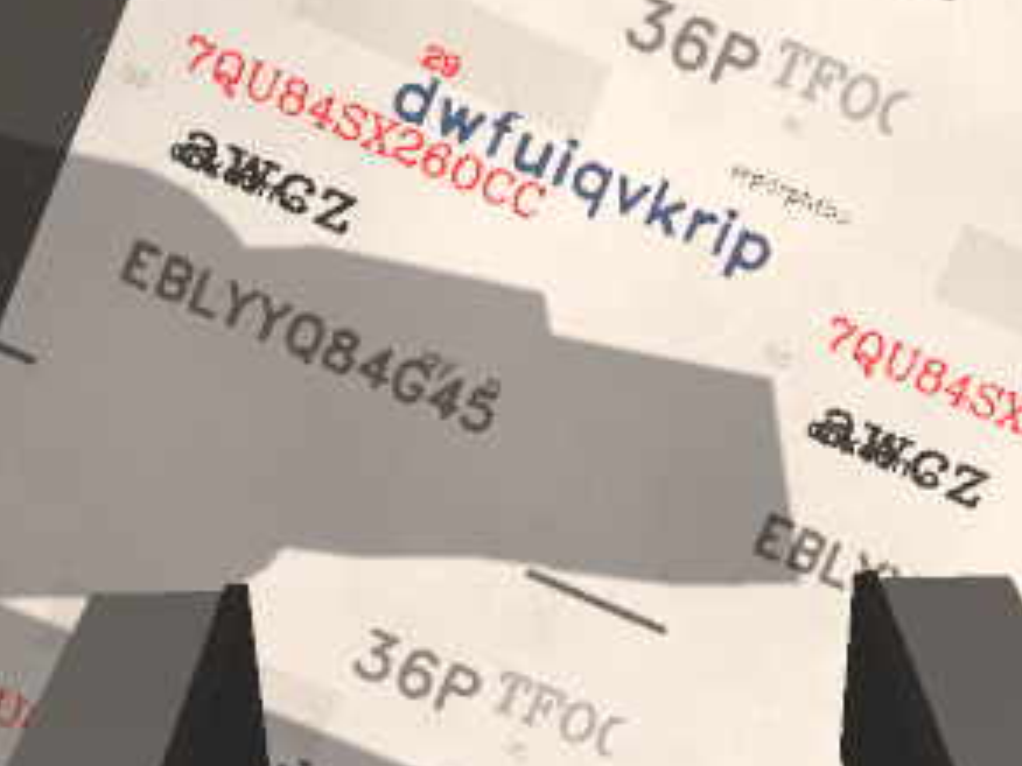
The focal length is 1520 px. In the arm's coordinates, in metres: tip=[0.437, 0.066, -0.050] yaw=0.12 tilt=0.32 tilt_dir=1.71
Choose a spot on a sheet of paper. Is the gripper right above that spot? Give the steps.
Sheet of paper: at (684, 278)
Where the gripper would land: (553, 594)
Gap right in the picture ≈ 0.015 m
Gap up in the picture ≈ 0.036 m
Picture right, in the arm's axes = (cos(yaw), sin(yaw)) = (cos(0.12), sin(0.12)) = (0.993, 0.120)
Picture up, in the arm's axes = (-sin(yaw), cos(yaw)) = (-0.120, 0.993)
Move = gap right × picture right + gap up × picture up = 0.015 × (0.993, 0.120) + 0.036 × (-0.120, 0.993) = (0.011, 0.038) m
New position = tip + move = (0.437, 0.066) + (0.011, 0.038) = (0.448, 0.104) m
Length of the move = √(0.011² + 0.038²) = 0.040 m
Lined up (within 0.02 m)? 0.040 ≥ 0.02, so no
